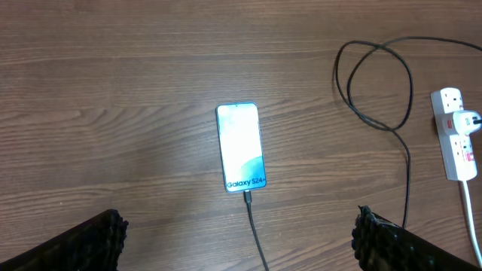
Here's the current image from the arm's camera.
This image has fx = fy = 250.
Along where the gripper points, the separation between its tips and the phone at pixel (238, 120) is 34.3 cm.
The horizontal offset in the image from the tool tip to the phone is 0.6 cm to the left.
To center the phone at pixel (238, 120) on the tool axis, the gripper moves 0.6 cm to the left and 9.9 cm down.
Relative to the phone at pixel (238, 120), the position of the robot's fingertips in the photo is lower.
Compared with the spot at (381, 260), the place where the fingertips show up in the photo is higher.
